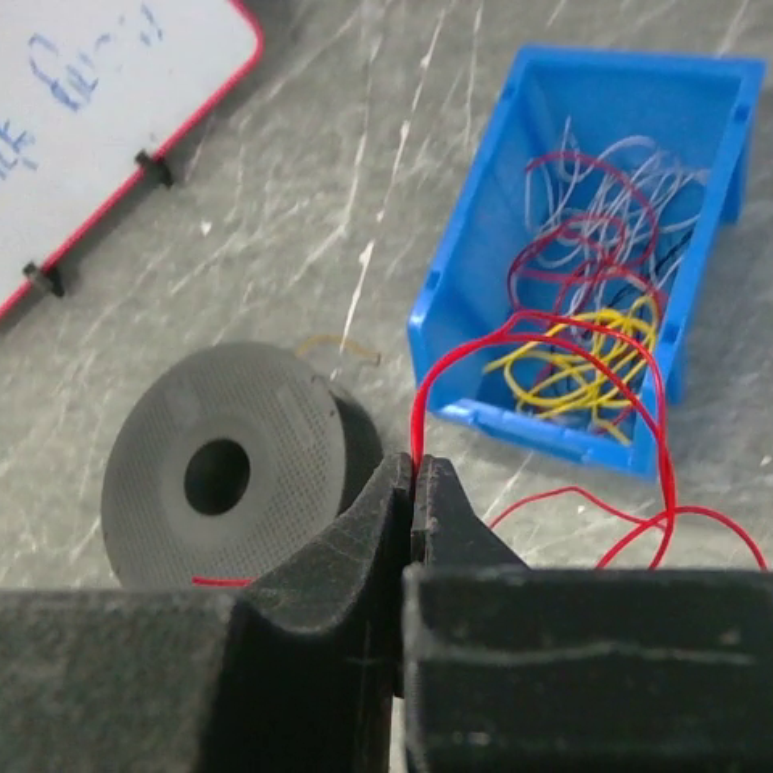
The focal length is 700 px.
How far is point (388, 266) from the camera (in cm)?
57.0
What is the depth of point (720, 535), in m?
0.426
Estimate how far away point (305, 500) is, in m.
0.453
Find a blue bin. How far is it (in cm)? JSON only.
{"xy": [670, 97], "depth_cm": 43.0}
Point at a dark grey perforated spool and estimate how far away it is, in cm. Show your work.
Pixel: (243, 458)
Opposite edges: (120, 576), (320, 375)
Apparent size = √((320 - 120)² + (576 - 375)²) = 284 px
True size ≈ 19.8 cm
Distance from the camera = focal length · true size / apparent size = 700 · 19.8 / 284 = 48.8 cm
